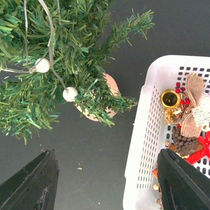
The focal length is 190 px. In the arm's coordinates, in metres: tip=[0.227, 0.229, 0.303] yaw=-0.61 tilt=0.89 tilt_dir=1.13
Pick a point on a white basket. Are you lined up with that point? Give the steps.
White basket: pixel (141, 137)
Where the gripper would land if lowered vertically: (136, 171)
Offset right in the picture ~ 0.011 m
Offset up in the picture ~ 0.048 m
Picture right, in the arm's axes = (cos(yaw), sin(yaw)) = (cos(-0.61), sin(-0.61)) = (0.820, -0.573)
Picture up, in the arm's axes = (-sin(yaw), cos(yaw)) = (0.573, 0.820)
Move = offset right * picture right + offset up * picture up = 0.011 * (0.820, -0.573) + 0.048 * (0.573, 0.820) = (0.037, 0.033) m
New position = tip + move = (0.227, 0.229) + (0.037, 0.033) = (0.264, 0.262) m
Distance to move = sqrt(0.037**2 + 0.033**2) = 0.050 m
Lined up (within 0.02 m)? 0.050 >= 0.02, so no
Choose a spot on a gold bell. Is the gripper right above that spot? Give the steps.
Gold bell: pixel (169, 99)
Where the gripper would land if lowered vertically: (136, 171)
Offset right in the picture ~ 0.066 m
Offset up in the picture ~ 0.128 m
Picture right, in the arm's axes = (cos(yaw), sin(yaw)) = (cos(-0.61), sin(-0.61)) = (0.820, -0.573)
Picture up, in the arm's axes = (-sin(yaw), cos(yaw)) = (0.573, 0.820)
Move = offset right * picture right + offset up * picture up = 0.066 * (0.820, -0.573) + 0.128 * (0.573, 0.820) = (0.127, 0.067) m
New position = tip + move = (0.227, 0.229) + (0.127, 0.067) = (0.354, 0.296) m
Distance to move = sqrt(0.127**2 + 0.067**2) = 0.144 m
Lined up (within 0.02 m)? 0.144 >= 0.02, so no
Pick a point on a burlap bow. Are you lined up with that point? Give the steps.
Burlap bow: pixel (193, 104)
Where the gripper would land if lowered vertically: (136, 171)
Offset right in the picture ~ 0.098 m
Offset up in the picture ~ 0.104 m
Picture right, in the arm's axes = (cos(yaw), sin(yaw)) = (cos(-0.61), sin(-0.61)) = (0.820, -0.573)
Picture up, in the arm's axes = (-sin(yaw), cos(yaw)) = (0.573, 0.820)
Move = offset right * picture right + offset up * picture up = 0.098 * (0.820, -0.573) + 0.104 * (0.573, 0.820) = (0.140, 0.029) m
New position = tip + move = (0.227, 0.229) + (0.140, 0.029) = (0.367, 0.258) m
Distance to move = sqrt(0.140**2 + 0.029**2) = 0.143 m
Lined up (within 0.02 m)? 0.143 >= 0.02, so no
